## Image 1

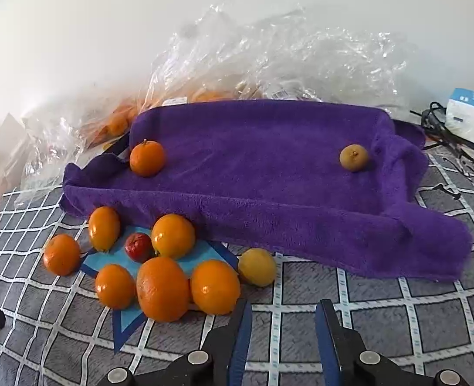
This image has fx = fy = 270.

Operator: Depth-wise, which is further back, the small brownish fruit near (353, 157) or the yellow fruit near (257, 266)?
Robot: The small brownish fruit, by depth.
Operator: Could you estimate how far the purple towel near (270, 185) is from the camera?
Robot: About 24.5 cm.
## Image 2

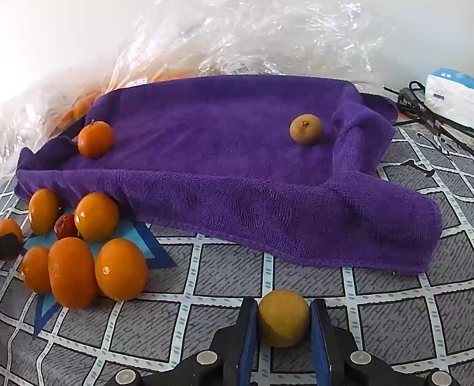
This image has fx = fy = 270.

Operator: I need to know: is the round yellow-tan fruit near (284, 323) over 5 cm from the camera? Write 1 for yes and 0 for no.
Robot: 1
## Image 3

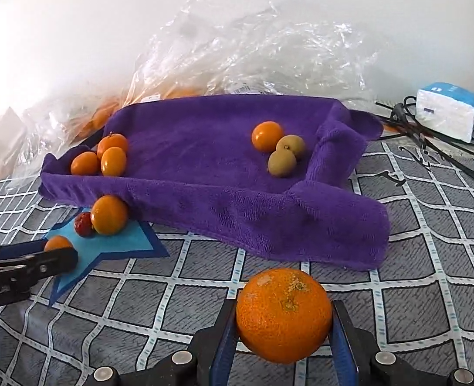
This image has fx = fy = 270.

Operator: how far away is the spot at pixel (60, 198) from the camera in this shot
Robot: About 27.8 cm.
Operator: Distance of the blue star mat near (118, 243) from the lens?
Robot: Depth: 21.0 cm.
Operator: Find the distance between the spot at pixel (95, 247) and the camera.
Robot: 21.2 cm or so.
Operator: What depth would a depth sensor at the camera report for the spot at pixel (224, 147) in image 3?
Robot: Approximately 29.5 cm.
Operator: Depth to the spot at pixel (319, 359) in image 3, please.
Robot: The camera is 11.0 cm from the spot at pixel (319, 359) in image 3.
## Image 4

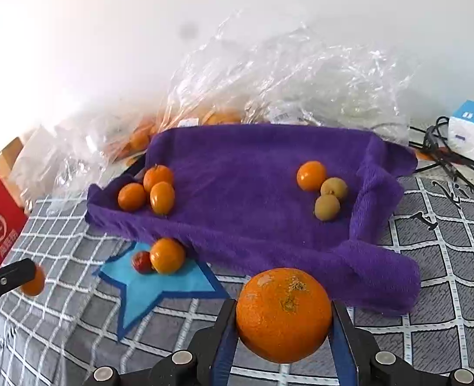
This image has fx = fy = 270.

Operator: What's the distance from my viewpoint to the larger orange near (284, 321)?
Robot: Roughly 8.9 cm.
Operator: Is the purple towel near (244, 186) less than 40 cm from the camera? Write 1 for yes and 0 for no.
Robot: 1
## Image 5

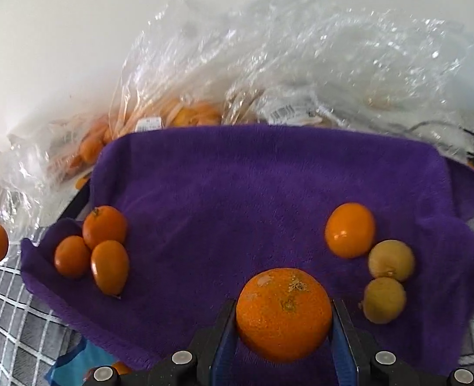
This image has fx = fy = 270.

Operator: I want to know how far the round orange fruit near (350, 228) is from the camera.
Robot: About 14.6 cm.
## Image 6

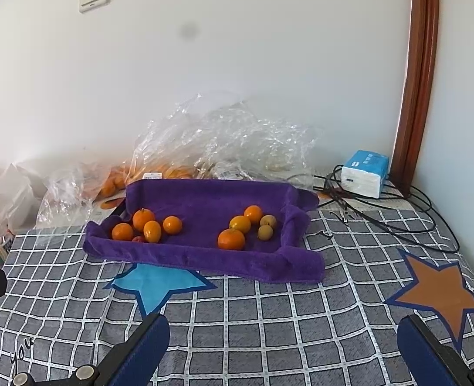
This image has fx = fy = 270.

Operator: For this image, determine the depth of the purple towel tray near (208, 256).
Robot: Looks like 36.5 cm.
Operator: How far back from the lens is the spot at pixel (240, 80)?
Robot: Estimated at 59.9 cm.
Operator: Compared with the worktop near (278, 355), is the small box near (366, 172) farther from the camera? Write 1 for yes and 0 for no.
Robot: 1
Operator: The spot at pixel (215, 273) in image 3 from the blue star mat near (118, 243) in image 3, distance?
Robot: I get 9.8 cm.
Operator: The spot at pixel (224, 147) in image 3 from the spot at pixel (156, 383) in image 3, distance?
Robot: The distance is about 25.7 cm.
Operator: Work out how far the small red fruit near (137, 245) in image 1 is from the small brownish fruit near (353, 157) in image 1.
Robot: Around 20.1 cm.
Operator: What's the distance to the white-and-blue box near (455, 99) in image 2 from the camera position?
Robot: I'd say 25.2 cm.
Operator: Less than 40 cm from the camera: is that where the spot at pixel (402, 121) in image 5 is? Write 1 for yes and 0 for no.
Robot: 1
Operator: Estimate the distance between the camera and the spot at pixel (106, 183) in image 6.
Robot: The camera is 60.1 cm from the spot at pixel (106, 183) in image 6.
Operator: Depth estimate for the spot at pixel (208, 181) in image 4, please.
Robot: Close to 34.6 cm.
